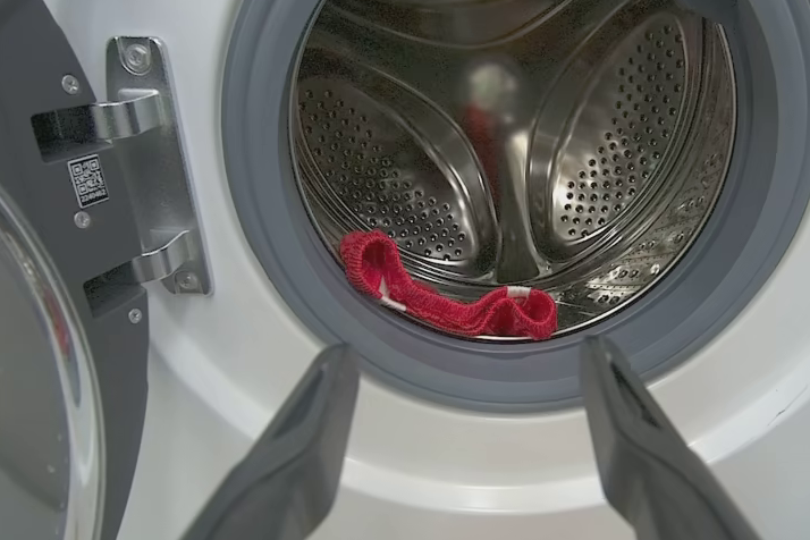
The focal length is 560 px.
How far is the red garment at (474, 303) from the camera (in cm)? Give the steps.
Real span: about 15.9 cm
Edges: (340, 254), (553, 333)
Span in pixels = sqrt((553 - 340)^2 + (333 - 254)^2) = 227 px
Distance from the camera = focal length * real span / span in pixels = 560 * 15.9 / 227 = 39.2 cm
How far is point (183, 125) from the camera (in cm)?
27.0
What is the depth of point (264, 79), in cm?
26.1
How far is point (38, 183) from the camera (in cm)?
20.2
